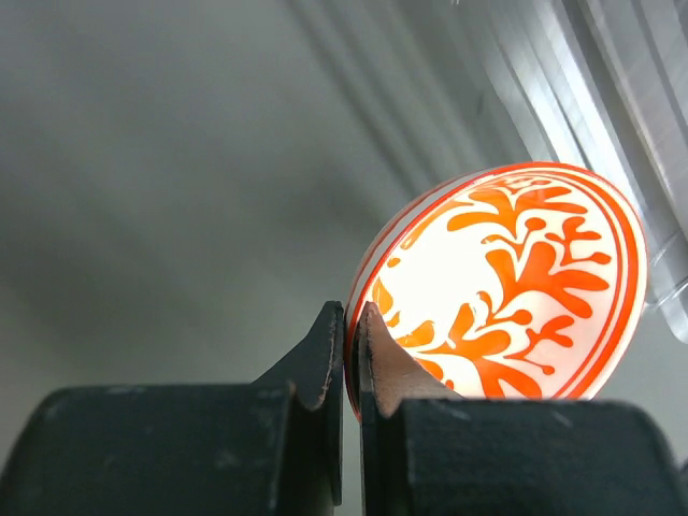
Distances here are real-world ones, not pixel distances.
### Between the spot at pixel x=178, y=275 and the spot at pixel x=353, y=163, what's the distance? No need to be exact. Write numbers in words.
Four inches

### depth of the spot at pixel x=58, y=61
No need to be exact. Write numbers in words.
Eight inches

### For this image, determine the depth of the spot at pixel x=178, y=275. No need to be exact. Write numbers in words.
Nine inches

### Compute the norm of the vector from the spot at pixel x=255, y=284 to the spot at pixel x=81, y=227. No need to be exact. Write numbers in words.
Four inches

